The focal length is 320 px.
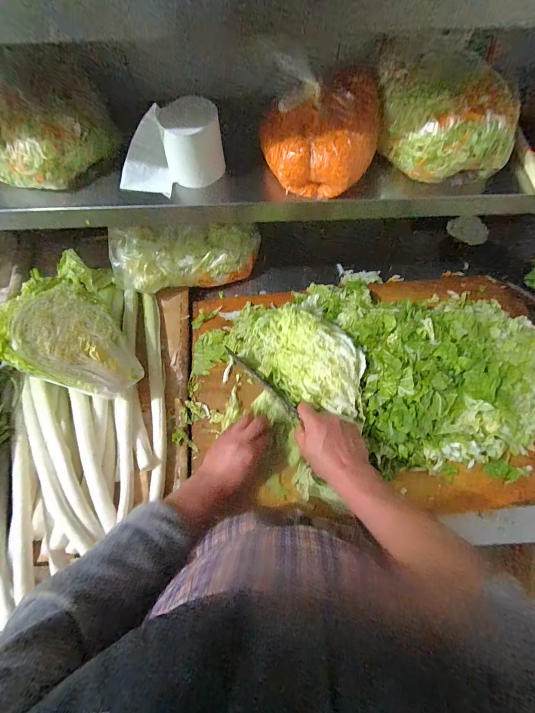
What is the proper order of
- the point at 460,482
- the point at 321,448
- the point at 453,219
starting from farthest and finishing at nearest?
the point at 453,219
the point at 460,482
the point at 321,448

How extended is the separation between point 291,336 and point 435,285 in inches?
16.55

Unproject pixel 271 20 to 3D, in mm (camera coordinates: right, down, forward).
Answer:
(5, -490, 465)

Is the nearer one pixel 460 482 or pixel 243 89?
pixel 243 89

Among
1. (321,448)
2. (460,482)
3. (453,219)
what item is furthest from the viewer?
(453,219)

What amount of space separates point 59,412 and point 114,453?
12.5 cm

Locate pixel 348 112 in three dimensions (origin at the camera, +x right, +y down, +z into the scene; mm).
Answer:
(120, -364, 476)

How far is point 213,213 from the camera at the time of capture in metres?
0.660

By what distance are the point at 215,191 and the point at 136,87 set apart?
184 mm

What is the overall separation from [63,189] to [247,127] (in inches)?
12.91

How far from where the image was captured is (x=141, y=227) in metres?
0.656

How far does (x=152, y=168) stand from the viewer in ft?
1.767

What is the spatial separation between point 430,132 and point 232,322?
46.7 cm

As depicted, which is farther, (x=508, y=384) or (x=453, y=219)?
(x=453, y=219)

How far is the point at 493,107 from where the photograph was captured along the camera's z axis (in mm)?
449

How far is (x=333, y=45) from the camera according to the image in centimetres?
50.4

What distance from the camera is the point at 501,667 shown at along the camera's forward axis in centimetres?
25.5

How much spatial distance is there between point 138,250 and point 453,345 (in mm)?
610

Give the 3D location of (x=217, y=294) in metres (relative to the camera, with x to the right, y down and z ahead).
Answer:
(-0.121, -0.149, 0.769)

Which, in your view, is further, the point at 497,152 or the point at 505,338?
the point at 505,338

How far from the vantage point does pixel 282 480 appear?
0.574 metres

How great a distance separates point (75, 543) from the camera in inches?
19.13

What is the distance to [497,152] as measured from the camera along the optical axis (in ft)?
1.592
